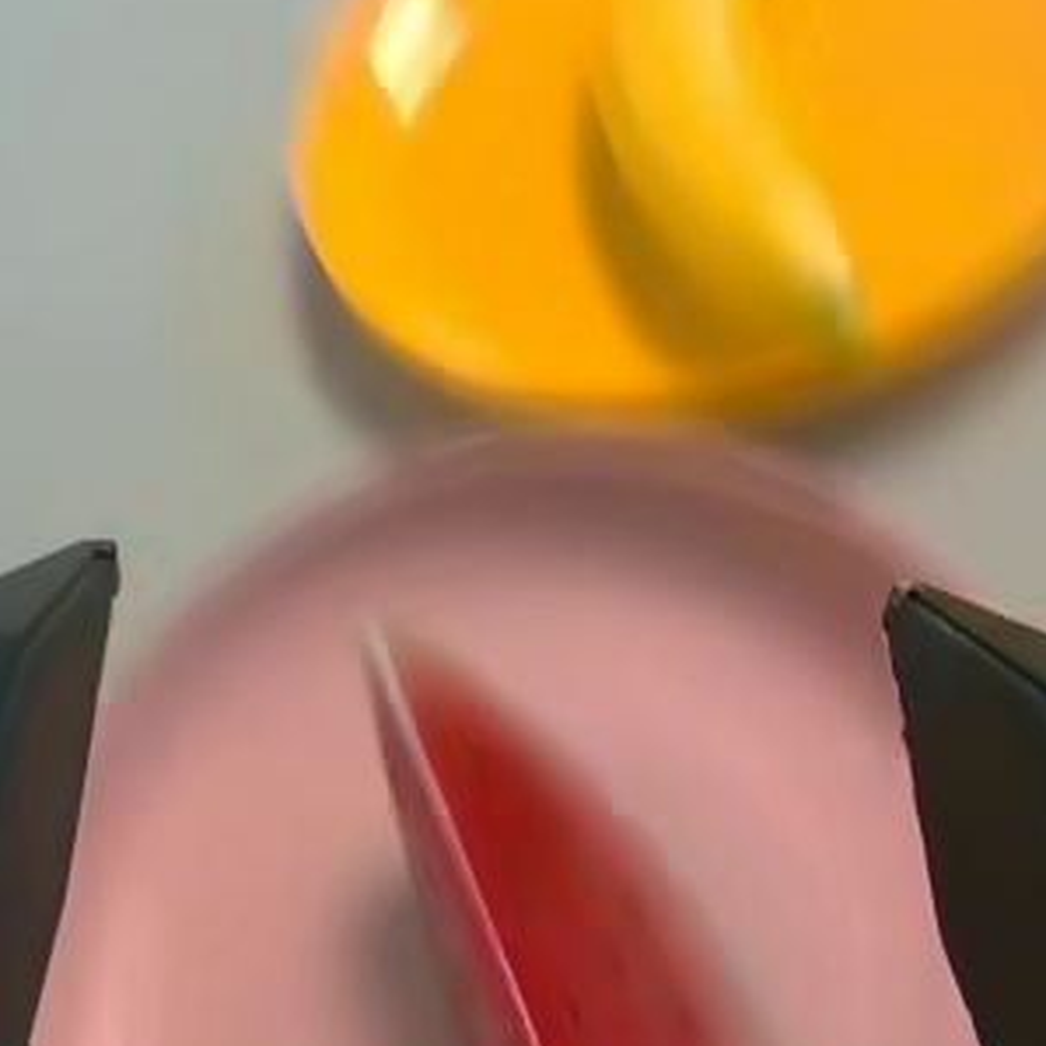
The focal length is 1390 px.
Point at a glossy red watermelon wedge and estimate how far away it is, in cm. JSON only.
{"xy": [585, 1005], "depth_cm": 21.8}
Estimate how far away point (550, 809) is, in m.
0.242
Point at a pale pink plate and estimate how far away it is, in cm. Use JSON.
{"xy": [673, 603], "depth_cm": 27.5}
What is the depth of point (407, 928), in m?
0.271
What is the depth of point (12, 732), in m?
0.094
